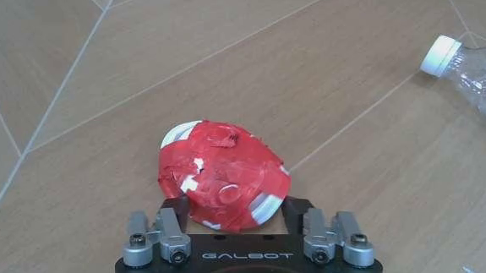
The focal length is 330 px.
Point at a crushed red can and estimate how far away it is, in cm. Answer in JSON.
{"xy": [222, 176], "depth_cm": 19.1}
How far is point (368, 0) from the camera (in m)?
0.389
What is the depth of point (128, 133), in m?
0.273
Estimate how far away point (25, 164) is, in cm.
25.5
